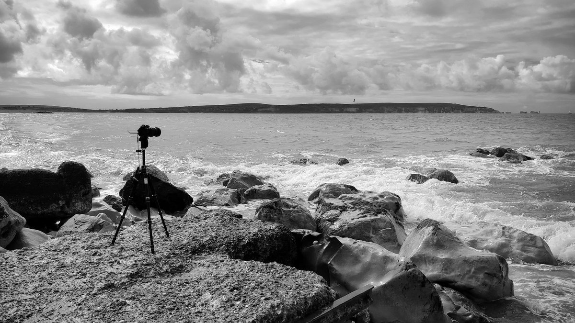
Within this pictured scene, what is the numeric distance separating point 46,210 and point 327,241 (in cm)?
646

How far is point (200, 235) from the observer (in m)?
4.87

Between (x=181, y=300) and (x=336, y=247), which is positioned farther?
(x=336, y=247)

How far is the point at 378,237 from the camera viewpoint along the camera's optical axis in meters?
6.66

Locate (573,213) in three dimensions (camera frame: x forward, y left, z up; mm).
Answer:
(10461, -7691, -1405)

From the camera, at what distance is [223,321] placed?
3104mm

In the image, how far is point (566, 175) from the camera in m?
16.7

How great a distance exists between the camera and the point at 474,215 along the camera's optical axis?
10109 mm

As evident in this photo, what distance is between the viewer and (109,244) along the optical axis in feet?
15.6

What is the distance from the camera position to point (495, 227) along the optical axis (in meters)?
7.56

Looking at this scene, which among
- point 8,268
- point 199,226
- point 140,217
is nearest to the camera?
point 8,268

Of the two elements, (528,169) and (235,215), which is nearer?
(235,215)

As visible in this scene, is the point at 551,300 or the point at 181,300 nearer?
the point at 181,300

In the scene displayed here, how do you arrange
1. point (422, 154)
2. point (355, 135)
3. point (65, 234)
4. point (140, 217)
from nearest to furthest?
point (65, 234) < point (140, 217) < point (422, 154) < point (355, 135)

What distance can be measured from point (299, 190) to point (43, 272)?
33.8 feet

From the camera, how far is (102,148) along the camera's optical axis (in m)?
26.8

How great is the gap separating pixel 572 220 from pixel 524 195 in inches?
129

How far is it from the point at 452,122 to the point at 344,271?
78.9 meters

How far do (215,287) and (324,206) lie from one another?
4744mm

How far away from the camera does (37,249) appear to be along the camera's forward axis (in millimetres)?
4691

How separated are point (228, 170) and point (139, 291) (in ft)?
48.5

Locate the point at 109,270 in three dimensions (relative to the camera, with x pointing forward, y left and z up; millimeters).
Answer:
(4043, 1856, -1136)

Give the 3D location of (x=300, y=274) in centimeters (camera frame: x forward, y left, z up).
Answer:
(393, -13, -114)
